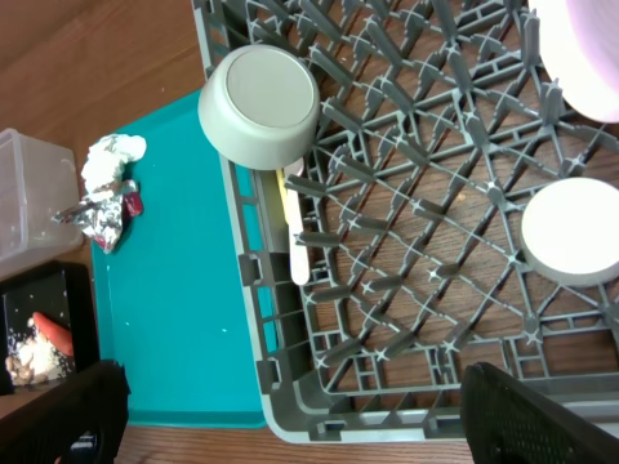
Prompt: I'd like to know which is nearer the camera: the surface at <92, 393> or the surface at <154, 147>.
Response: the surface at <92, 393>

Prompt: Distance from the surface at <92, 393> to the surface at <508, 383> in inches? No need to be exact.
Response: 3in

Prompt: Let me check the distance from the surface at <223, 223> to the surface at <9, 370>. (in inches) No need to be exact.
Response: 21in

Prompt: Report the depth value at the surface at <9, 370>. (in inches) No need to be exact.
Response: 28in

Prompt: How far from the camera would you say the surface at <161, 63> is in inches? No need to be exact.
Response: 23in

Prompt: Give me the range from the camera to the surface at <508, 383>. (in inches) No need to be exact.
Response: 3in

